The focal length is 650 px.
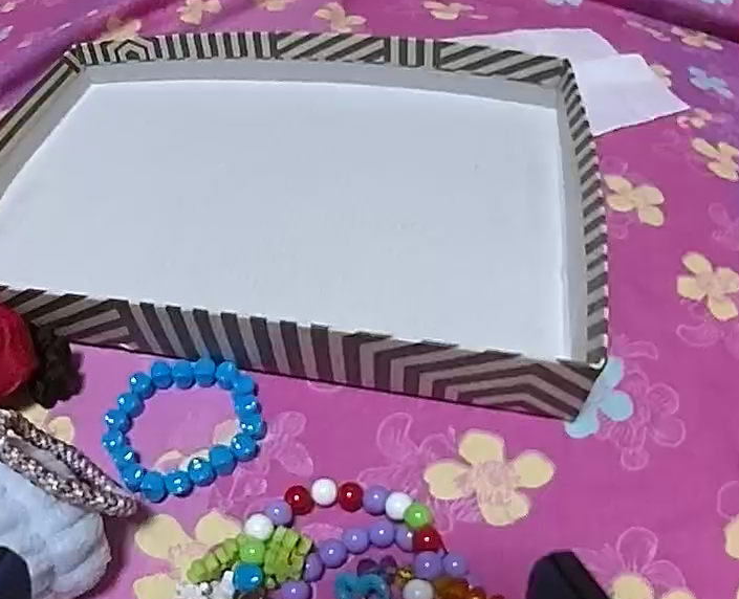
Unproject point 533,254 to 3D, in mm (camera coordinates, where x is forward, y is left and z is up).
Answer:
(294, -77, 22)

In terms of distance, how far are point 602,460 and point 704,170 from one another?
0.220 metres

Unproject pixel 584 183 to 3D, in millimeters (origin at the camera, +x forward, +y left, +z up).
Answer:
(291, -103, 56)

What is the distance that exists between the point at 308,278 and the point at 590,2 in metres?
0.406

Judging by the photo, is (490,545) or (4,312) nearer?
(490,545)

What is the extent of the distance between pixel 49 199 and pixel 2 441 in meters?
0.195

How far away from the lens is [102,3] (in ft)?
1.795

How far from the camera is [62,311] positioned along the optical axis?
24.2 centimetres

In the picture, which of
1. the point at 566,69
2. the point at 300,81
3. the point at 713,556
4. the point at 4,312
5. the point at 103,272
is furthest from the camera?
the point at 300,81

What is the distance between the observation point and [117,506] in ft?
0.615

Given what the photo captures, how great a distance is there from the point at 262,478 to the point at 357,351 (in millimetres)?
58

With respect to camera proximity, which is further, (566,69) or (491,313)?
(566,69)

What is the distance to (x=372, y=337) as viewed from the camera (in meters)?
0.217

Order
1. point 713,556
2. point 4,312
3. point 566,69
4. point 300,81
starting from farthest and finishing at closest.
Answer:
point 300,81, point 566,69, point 4,312, point 713,556

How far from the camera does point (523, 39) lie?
1.470 feet

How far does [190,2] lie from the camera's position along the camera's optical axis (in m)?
0.517

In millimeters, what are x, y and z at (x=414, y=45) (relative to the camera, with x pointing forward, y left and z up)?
(367, -31, 153)

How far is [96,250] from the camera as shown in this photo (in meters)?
0.302

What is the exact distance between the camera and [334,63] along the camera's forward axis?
38.4 cm

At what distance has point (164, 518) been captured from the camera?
0.212m

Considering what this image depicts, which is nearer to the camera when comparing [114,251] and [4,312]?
[4,312]

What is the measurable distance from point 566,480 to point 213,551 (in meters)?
0.129

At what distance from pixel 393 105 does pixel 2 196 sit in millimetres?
242
